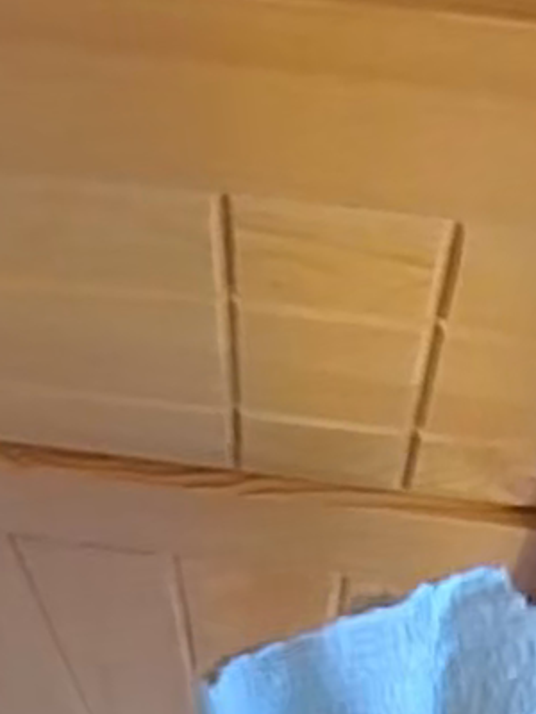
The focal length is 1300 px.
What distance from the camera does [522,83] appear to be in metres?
0.351

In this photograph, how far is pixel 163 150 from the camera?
15.33 inches

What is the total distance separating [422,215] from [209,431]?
16.3 cm

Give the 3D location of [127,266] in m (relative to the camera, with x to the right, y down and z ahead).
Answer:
(-0.046, -0.029, 0.435)

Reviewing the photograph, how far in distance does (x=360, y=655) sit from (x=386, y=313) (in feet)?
0.378

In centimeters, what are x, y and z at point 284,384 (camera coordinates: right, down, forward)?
(0.6, 1.1, 49.4)

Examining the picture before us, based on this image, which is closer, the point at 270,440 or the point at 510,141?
the point at 510,141

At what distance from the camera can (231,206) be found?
40.7 centimetres

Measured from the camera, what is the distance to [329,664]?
41.2 cm

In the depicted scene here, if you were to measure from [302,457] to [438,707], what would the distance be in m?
0.145

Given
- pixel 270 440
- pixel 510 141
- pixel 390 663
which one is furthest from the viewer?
pixel 270 440

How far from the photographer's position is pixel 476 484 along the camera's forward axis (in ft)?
1.742

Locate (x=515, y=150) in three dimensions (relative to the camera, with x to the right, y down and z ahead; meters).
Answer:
(0.069, -0.057, 0.373)

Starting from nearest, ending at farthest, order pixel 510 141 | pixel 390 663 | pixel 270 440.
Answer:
pixel 510 141
pixel 390 663
pixel 270 440

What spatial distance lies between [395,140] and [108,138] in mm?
82

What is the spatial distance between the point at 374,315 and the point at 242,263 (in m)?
0.049

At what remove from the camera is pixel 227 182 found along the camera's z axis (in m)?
0.400

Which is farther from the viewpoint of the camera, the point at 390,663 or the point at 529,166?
the point at 390,663

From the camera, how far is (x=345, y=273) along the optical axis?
428 millimetres

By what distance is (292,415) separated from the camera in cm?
51.2

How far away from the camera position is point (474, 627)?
0.438 metres

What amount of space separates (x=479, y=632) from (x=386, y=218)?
0.143m
